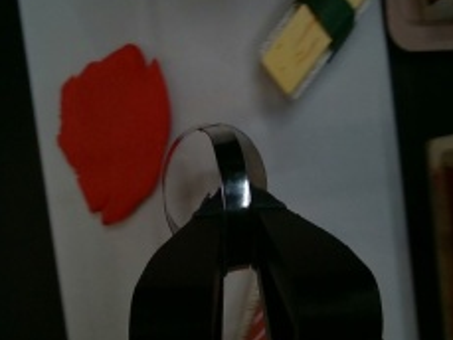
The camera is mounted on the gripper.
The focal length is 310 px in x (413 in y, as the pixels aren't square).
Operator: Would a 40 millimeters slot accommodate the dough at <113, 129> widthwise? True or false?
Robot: False.
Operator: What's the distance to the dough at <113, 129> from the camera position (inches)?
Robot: 9.4
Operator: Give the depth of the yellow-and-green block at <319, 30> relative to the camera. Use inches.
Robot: 7.9
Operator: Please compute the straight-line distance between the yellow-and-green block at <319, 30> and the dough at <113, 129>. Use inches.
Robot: 6.2
